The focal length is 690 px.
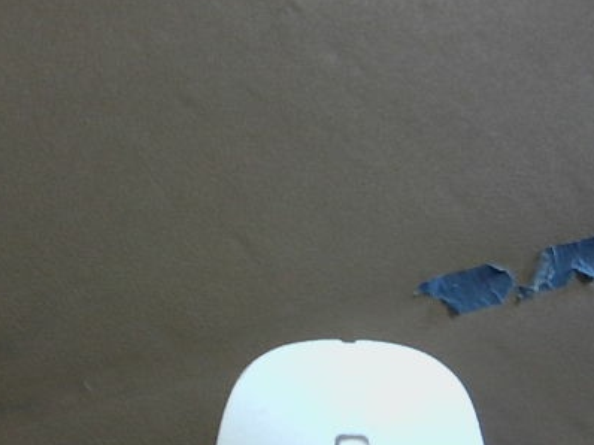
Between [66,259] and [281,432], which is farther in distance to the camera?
[66,259]

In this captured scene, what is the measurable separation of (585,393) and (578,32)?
0.293ft

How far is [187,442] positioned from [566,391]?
0.292 feet

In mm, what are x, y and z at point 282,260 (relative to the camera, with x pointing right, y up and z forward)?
(-3, -9, 165)

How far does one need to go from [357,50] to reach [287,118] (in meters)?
0.03

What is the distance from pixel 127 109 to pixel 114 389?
67mm

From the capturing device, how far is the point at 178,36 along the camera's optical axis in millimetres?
176

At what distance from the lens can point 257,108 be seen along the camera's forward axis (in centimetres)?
17.3

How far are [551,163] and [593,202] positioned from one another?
0.01 metres

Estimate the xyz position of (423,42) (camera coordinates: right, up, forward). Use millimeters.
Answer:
(31, 45, 177)

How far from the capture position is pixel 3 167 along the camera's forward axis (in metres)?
0.17

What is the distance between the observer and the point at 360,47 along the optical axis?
17.6 centimetres

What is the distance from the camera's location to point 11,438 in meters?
0.16

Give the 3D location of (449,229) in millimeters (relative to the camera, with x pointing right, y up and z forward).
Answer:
(37, -2, 168)

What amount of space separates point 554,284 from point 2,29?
0.15 m

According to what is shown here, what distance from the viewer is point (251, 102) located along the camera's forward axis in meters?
0.17

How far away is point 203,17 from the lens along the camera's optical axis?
17.7 centimetres

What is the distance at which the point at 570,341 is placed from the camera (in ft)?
0.53

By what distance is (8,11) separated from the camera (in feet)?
0.58

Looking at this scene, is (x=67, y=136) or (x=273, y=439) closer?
(x=273, y=439)

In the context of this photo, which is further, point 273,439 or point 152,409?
point 152,409
